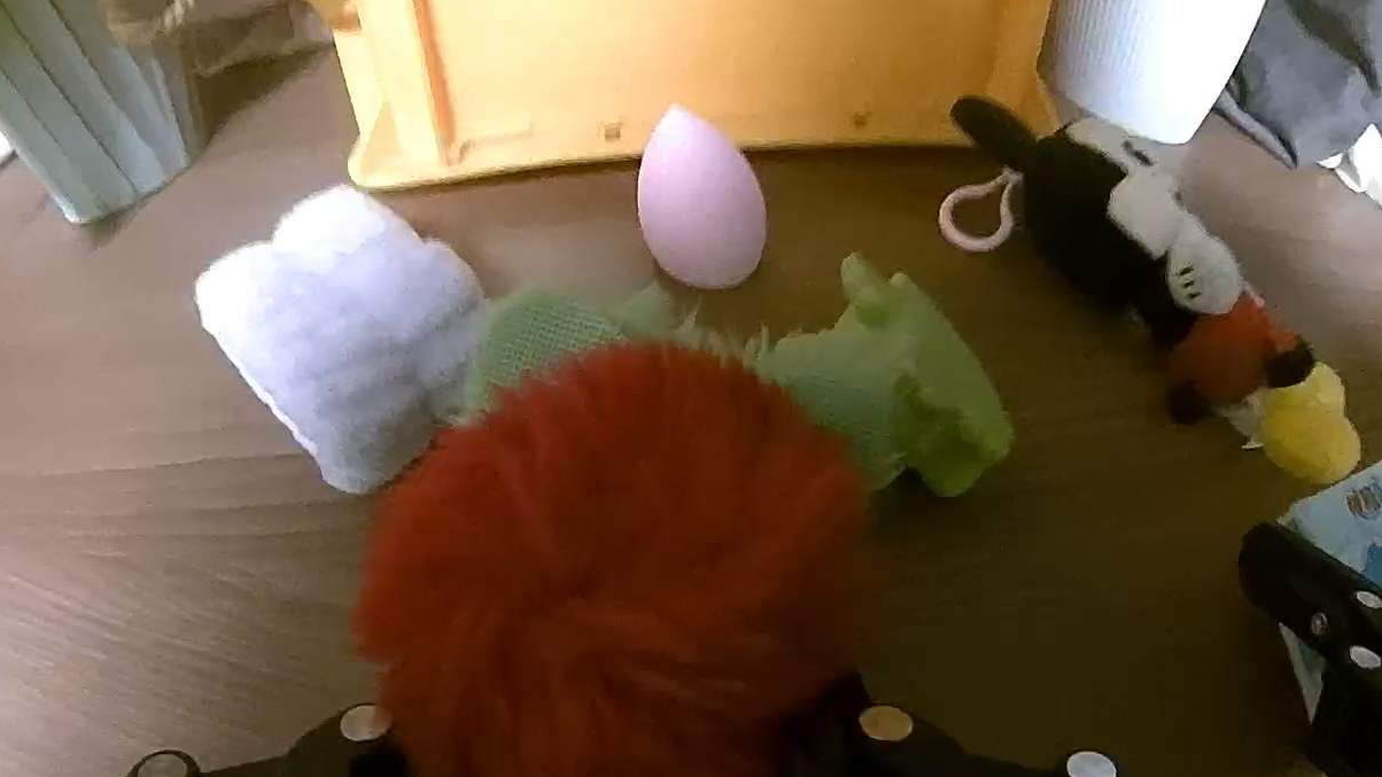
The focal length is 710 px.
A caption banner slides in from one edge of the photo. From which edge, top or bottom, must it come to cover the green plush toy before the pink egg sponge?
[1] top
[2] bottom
2
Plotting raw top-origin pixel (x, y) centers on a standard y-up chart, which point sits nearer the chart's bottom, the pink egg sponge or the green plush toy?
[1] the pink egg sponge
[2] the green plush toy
1
